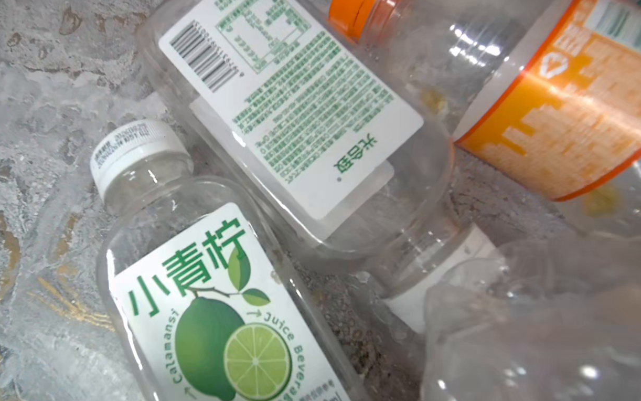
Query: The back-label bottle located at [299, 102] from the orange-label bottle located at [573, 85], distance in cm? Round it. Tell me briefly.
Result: 8cm or so.
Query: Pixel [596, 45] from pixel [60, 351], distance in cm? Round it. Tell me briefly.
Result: 22cm or so.
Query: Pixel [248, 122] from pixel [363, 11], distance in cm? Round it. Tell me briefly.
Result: 6cm or so.
